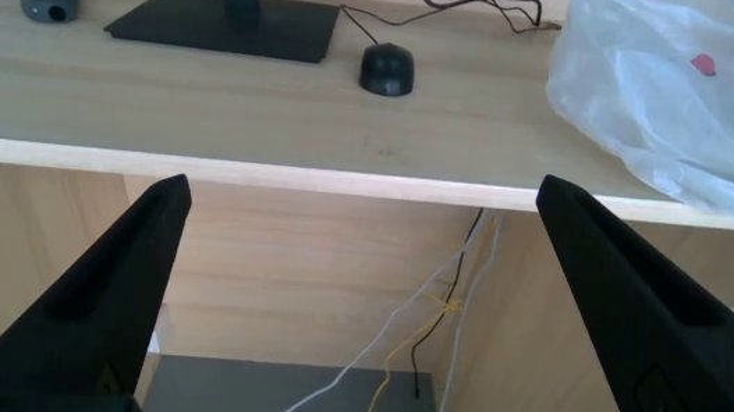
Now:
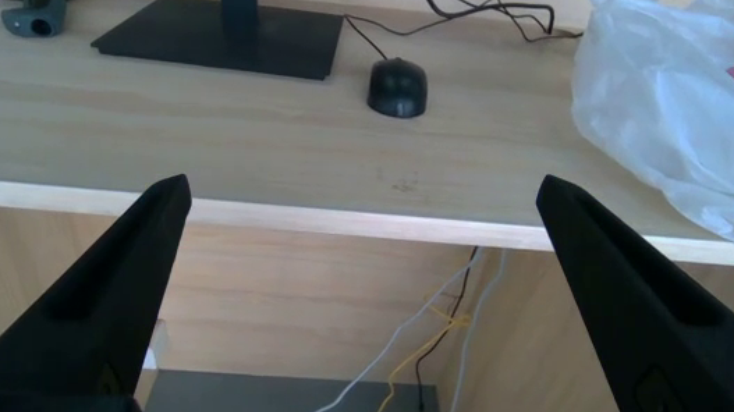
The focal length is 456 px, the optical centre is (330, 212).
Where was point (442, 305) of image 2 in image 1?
[436, 291]
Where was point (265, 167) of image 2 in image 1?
[263, 135]
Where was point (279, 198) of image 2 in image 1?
[275, 159]
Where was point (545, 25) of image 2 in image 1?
[533, 18]
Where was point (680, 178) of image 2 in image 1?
[637, 146]
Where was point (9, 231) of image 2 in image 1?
[22, 208]
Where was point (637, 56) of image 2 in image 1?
[602, 38]
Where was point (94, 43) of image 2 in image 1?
[106, 28]
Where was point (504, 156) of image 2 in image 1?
[483, 130]
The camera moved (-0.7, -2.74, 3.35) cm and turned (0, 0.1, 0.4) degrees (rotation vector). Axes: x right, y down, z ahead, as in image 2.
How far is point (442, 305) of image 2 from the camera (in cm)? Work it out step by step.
Match in image 1: (436, 291)
Lens distortion: small
With the camera's turn undone = (436, 291) rotated by (0, -0.1, -0.4) degrees = (436, 290)
Disparity in y = 290 - 305 = -15 px
Pixels from centre = 290 - 212 = 78 px
Depth = (focal length * move down - pixels from centre * move ahead) / disparity = (456 * (-2.74) - 78 * 3.35) / (-15) = (-1249.44 - 261.3) / (-15) = -1510.74 / (-15) = 100.7 cm
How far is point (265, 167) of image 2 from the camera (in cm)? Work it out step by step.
Match in image 1: (263, 135)
Lens distortion: small
With the camera's turn undone = (263, 135) rotated by (0, -0.1, -0.4) degrees = (262, 135)
Disparity in y = 135 - 167 = -32 px
Pixels from centre = 135 - 212 = -77 px
Depth = (focal length * move down - pixels from centre * move ahead) / disparity = (456 * (-2.74) - (-77) * 3.35) / (-32) = (-1249.44 - (-257.95)) / (-32) = -991.49 / (-32) = 31.0 cm
